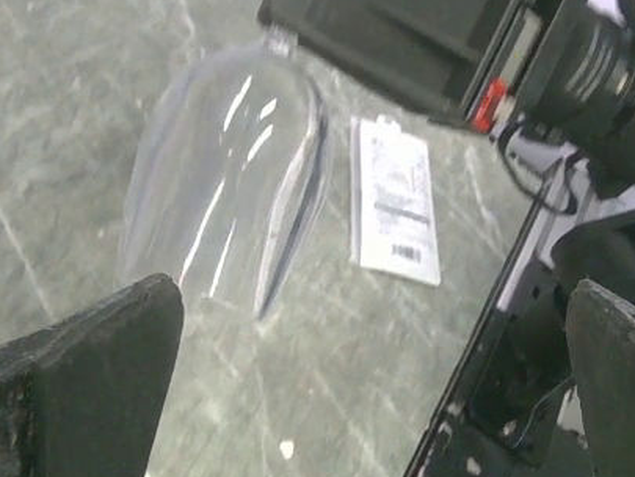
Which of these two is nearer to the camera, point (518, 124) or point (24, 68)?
point (518, 124)

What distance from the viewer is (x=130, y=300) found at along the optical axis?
0.430 feet

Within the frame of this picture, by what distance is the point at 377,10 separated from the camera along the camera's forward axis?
0.784ft

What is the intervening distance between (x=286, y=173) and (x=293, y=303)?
0.841ft

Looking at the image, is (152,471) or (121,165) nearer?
(152,471)

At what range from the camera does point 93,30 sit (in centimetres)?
56.3

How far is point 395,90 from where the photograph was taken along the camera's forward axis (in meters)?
0.250

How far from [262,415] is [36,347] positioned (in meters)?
0.329

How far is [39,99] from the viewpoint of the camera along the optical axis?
50.0 centimetres

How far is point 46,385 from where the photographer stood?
0.099 meters

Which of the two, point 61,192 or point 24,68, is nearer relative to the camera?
point 61,192

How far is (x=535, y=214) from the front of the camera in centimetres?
66.5

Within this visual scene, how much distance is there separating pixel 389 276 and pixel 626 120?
27.3 centimetres

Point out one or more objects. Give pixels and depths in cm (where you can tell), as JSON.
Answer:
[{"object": "wine glass", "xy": [229, 185]}, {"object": "white label", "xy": [392, 201], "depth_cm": 58.0}]

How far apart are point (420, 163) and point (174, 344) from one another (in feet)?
1.648

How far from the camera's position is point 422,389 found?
48.2cm

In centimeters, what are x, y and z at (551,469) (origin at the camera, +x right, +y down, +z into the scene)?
(17.0, 16.8, 48.0)

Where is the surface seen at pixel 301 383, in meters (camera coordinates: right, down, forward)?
(-0.009, 0.094, 0.448)
